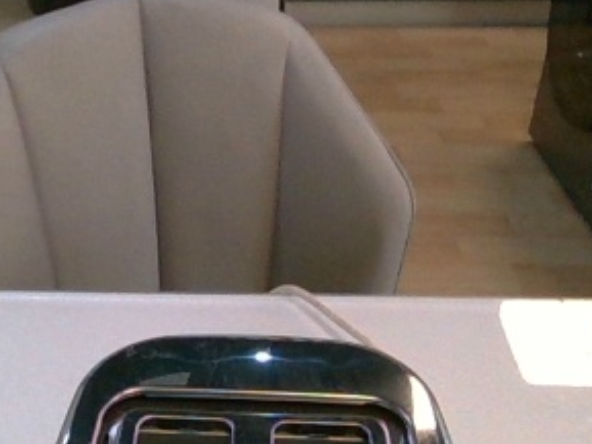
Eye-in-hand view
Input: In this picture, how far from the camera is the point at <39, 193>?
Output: The camera is 82.9 cm from the point at <39, 193>.
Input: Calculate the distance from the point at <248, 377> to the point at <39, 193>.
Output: 56.3 cm or so.
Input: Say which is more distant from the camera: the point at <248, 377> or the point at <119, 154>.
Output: the point at <119, 154>
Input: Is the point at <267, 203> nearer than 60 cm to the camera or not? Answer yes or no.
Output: No.
